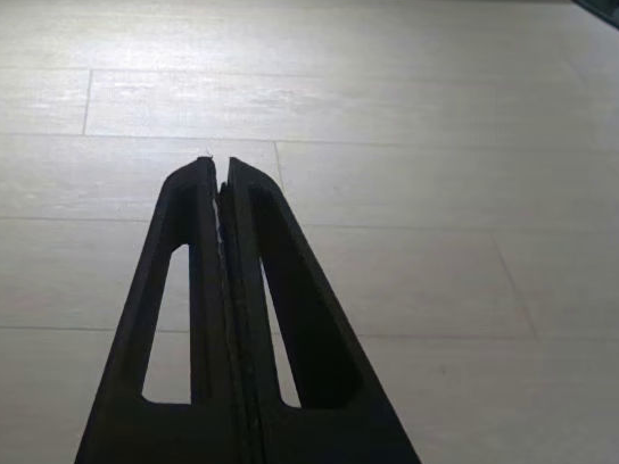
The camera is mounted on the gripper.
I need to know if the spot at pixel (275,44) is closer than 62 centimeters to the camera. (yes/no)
no
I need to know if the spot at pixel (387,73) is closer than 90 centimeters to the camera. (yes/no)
no
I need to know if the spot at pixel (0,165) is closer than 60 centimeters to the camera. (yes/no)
no
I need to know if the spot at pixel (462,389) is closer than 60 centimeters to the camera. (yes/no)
no
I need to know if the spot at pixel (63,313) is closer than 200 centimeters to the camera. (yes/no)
yes
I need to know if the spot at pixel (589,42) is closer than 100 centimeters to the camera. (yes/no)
no
